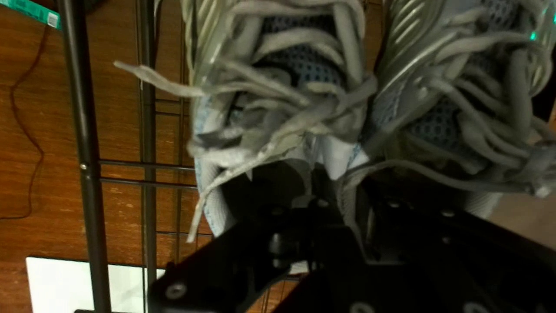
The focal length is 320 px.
Input: Point to any sneakers.
Output: 300,47
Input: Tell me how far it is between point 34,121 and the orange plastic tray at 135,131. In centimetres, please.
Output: I can't spot any orange plastic tray.
Input: How distant is point 47,219 from point 447,214 (centimetres)?
Output: Best guess: 72.1 centimetres.
